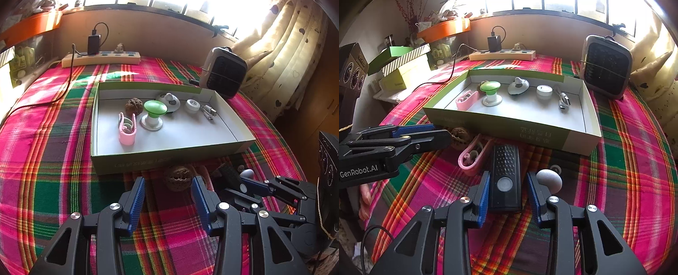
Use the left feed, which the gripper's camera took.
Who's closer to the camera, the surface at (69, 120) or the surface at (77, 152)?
surface at (77, 152)
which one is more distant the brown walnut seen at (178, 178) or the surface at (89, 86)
surface at (89, 86)
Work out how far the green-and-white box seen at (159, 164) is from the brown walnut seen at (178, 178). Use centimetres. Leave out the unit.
3.0
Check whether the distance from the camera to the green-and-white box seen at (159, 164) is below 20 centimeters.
Yes.
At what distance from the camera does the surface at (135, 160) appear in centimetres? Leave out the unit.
12.7
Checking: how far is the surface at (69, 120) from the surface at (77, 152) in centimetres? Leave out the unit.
6.7
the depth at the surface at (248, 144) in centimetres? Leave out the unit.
20.6
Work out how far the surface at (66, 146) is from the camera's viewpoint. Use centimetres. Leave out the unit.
13.8
